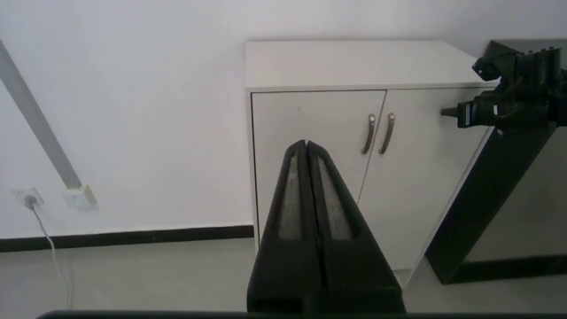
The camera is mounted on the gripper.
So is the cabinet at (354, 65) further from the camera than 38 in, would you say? Nope
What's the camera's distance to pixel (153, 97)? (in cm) 84.2 cm
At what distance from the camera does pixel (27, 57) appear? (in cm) 74.3 cm
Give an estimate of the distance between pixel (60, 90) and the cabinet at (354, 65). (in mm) 792 mm
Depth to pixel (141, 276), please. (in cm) 112.0 cm
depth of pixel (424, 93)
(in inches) 23.1 in
